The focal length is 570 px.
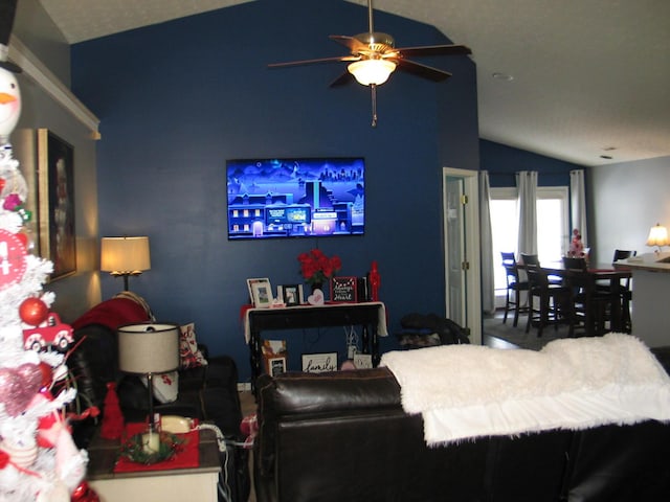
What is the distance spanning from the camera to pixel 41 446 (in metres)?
1.49

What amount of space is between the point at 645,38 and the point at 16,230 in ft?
16.1

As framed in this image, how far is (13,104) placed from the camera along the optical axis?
1.53m

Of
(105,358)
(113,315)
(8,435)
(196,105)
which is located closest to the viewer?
(8,435)

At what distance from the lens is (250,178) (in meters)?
5.25

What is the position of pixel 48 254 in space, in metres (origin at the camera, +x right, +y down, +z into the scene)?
(-1.69, 0.02, 3.38)

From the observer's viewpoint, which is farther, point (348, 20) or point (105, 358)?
point (348, 20)

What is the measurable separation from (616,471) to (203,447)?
4.96ft

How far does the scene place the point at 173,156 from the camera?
523 cm

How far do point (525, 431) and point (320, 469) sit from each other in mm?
646

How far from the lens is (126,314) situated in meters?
3.77

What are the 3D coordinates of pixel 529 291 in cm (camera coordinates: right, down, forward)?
(247, 51, 727)

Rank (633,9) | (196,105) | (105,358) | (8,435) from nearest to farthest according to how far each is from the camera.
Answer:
(8,435) < (105,358) < (633,9) < (196,105)

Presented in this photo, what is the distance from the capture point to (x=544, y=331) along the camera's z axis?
7.38 m

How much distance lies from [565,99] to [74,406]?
5.87m

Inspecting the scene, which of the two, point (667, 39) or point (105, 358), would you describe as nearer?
point (105, 358)

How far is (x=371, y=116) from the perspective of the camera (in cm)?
550

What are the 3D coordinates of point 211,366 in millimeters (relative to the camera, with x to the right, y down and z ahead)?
(-928, 872, 4320)

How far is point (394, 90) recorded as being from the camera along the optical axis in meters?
5.51

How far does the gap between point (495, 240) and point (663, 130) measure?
3122 millimetres

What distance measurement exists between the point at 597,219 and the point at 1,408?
31.2 feet

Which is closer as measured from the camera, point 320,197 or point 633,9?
point 633,9

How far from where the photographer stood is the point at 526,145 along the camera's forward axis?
9.00 metres
